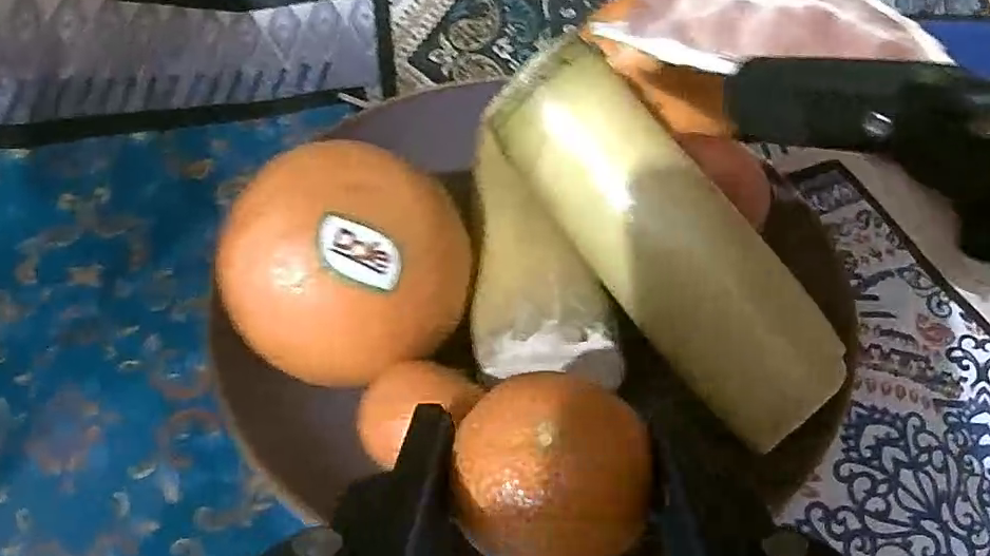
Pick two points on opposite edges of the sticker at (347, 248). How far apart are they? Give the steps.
True size ≈ 1.9 cm
Edge pixels: (318, 238), (400, 268)
Size in the image = sqrt((400 - 318)^2 + (268 - 238)^2) = 87 px
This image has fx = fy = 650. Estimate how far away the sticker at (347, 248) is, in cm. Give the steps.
Depth = focal length * true size / size in the image = 650 * 1.9 / 87 = 14.2 cm
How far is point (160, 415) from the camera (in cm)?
15.7
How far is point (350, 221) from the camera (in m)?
0.139
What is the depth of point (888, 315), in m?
0.200
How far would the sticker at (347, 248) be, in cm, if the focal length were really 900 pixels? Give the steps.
Depth = focal length * true size / size in the image = 900 * 1.9 / 87 = 19.7 cm
